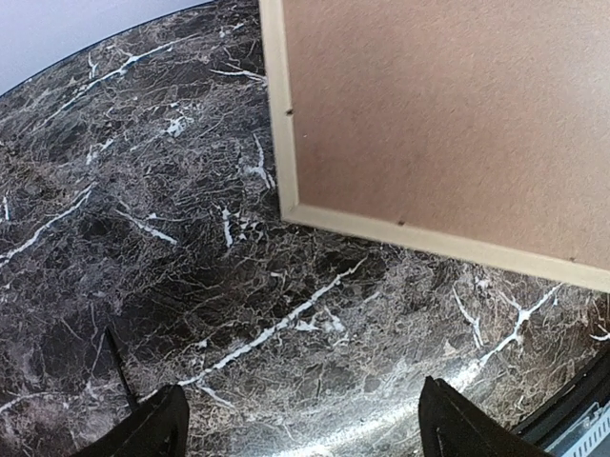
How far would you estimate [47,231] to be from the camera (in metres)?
0.31

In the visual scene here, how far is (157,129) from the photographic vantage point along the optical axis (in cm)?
34.9

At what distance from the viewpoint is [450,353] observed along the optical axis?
11.09 inches

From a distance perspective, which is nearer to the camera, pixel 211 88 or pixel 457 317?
pixel 457 317

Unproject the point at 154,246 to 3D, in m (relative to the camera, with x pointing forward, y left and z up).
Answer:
(0.308, 0.142, -0.016)

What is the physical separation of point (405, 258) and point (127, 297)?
0.28 meters

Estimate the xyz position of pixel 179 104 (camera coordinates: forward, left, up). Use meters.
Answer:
(0.361, 0.142, 0.153)

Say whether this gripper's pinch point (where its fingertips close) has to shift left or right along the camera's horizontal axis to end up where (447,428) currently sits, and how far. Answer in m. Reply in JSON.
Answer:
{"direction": "right", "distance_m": 0.039}

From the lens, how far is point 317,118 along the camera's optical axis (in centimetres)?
24.3

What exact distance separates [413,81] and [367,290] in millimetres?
190

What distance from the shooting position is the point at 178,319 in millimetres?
287

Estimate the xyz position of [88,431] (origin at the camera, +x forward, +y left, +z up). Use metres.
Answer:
(0.245, 0.215, -0.208)

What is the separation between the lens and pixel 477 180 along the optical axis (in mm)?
209

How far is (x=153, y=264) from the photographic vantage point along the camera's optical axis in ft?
0.99

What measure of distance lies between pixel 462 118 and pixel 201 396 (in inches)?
12.29

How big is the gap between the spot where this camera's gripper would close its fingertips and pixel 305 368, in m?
0.20

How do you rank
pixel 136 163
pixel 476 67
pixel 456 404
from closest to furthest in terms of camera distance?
pixel 456 404 → pixel 476 67 → pixel 136 163

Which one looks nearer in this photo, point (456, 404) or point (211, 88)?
point (456, 404)

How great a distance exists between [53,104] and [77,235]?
0.23m

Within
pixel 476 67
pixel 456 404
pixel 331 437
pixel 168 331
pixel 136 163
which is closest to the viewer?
pixel 456 404

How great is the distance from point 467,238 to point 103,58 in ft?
1.74

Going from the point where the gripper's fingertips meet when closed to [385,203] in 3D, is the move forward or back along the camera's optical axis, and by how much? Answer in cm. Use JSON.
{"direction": "forward", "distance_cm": 16.6}

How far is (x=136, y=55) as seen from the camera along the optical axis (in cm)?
39.0

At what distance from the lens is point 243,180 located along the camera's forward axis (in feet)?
1.09

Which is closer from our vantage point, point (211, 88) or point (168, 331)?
point (168, 331)

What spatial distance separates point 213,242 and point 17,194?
29.5 cm

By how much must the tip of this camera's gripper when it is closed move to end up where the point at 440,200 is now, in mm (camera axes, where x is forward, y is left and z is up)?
(140, -107, 77)
